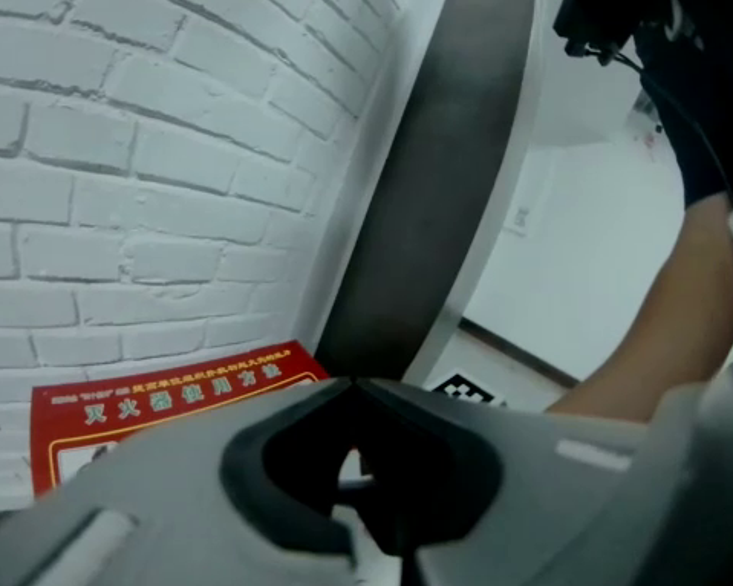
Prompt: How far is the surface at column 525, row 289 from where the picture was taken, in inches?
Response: 109.1 in

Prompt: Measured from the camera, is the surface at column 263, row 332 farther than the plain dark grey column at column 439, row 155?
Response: yes

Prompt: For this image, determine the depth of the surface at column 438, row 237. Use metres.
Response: 0.377 m

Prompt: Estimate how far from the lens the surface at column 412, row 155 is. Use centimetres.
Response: 37.4 cm

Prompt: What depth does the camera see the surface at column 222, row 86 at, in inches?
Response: 6.5 in

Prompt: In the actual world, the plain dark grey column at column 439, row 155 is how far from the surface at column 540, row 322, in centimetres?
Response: 326.4 cm

